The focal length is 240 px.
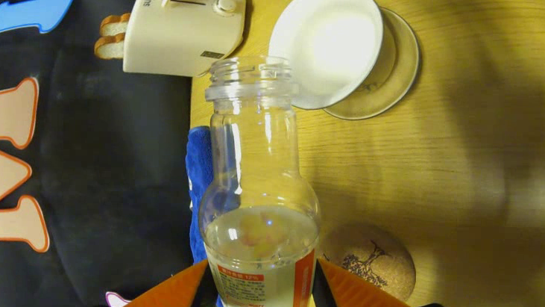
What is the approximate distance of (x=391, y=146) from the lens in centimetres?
13.7

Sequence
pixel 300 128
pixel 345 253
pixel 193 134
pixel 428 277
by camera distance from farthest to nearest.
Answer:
1. pixel 193 134
2. pixel 300 128
3. pixel 345 253
4. pixel 428 277

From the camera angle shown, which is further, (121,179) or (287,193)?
(121,179)

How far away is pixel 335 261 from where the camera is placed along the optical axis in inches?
6.57

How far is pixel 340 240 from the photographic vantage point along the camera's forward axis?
0.166 metres

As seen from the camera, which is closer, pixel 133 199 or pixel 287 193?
pixel 287 193

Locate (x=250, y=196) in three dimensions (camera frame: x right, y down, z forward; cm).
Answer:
(-0.9, 1.9, 9.3)

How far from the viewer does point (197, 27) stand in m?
0.240

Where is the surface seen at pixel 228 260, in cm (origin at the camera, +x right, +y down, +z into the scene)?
(-1.8, 5.1, 9.0)

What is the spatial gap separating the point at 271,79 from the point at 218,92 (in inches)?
0.85

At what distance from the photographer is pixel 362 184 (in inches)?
6.11

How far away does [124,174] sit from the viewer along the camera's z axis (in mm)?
395

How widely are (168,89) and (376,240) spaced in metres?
0.487

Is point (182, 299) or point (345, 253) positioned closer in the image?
point (182, 299)

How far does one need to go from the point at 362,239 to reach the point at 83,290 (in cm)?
53.5

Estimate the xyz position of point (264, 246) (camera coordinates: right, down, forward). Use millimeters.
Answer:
(-3, 41, 88)

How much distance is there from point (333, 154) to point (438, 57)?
4.36 inches

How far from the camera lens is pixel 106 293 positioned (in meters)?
0.324

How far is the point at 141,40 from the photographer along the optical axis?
228 millimetres

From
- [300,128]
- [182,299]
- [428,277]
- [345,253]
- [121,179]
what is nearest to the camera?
[182,299]

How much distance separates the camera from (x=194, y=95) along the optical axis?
46.8 cm

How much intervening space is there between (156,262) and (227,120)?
481mm

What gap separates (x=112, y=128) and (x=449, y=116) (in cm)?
49.5
